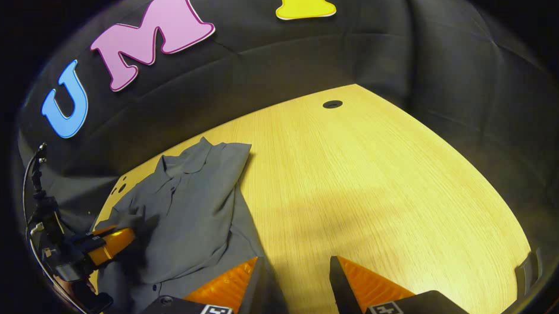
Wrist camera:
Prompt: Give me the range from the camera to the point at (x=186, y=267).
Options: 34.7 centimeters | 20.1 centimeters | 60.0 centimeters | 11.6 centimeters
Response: 20.1 centimeters

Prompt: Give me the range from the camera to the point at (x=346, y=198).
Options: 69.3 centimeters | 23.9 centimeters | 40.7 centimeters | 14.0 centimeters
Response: 23.9 centimeters

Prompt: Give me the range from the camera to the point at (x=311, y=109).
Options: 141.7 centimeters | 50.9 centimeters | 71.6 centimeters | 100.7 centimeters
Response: 50.9 centimeters

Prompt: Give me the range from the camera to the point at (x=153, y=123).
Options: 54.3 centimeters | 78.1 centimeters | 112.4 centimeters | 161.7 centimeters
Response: 54.3 centimeters

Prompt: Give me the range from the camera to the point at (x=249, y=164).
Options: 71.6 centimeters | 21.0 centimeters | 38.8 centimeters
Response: 38.8 centimeters

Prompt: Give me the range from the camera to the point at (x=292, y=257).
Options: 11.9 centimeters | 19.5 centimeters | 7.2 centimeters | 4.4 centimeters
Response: 19.5 centimeters

